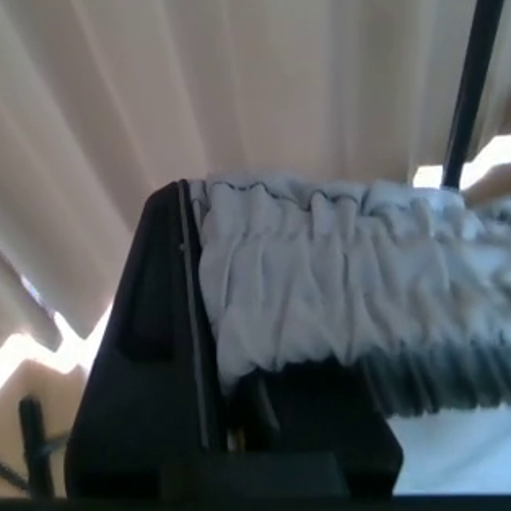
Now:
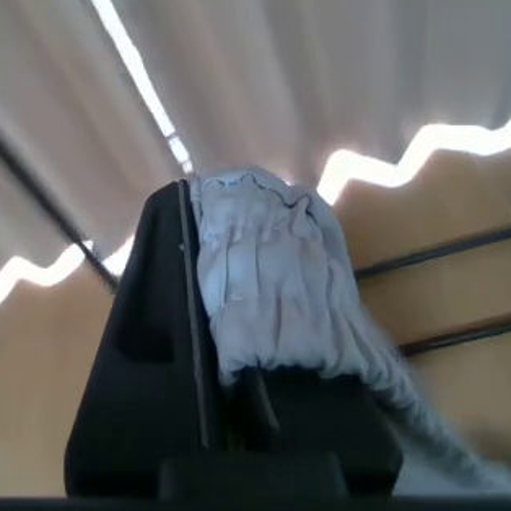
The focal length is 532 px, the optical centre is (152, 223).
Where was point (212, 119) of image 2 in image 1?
[57, 243]
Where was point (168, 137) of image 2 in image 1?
[14, 262]
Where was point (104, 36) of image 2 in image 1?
out of view
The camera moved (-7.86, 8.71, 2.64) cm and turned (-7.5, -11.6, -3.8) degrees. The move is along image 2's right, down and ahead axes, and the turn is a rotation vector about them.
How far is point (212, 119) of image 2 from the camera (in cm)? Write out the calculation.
Match in image 1: (57, 243)
Lens distortion: small
Without the rotation = (57, 243) rotated by (7.5, 11.6, 3.8) degrees = (167, 171)
Disparity in y = 171 - 119 = 52 px
Pixels from centre = 171 - 223 = -52 px
Depth = (focal length * move down - pixels from centre * move ahead) / disparity = (532 * 8.71 - (-52) * 2.64) / 52 = (4633.72 - (-137.28)) / 52 = 4771 / 52 = 91.8 cm
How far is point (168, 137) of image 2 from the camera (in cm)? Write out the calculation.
Match in image 1: (14, 262)
Lens distortion: small
Without the rotation = (14, 262) rotated by (7.5, 11.6, 3.8) degrees = (125, 187)
Disparity in y = 187 - 137 = 50 px
Pixels from centre = 187 - 223 = -36 px
Depth = (focal length * move down - pixels from centre * move ahead) / disparity = (532 * 8.71 - (-36) * 2.64) / 50 = (4633.72 - (-95.04)) / 50 = 4728.76 / 50 = 94.6 cm
